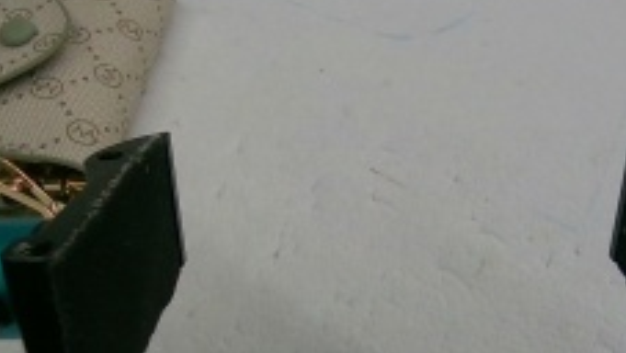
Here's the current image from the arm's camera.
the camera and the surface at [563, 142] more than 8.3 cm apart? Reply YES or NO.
YES
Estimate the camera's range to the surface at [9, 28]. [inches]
Close to 7.0 in.
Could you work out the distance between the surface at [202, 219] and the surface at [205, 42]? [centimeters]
About 8.2 cm apart.
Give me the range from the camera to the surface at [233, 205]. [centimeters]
Roughly 17.8 cm.
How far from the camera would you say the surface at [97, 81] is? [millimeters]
Around 179 mm.
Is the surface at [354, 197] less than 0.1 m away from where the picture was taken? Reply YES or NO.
NO
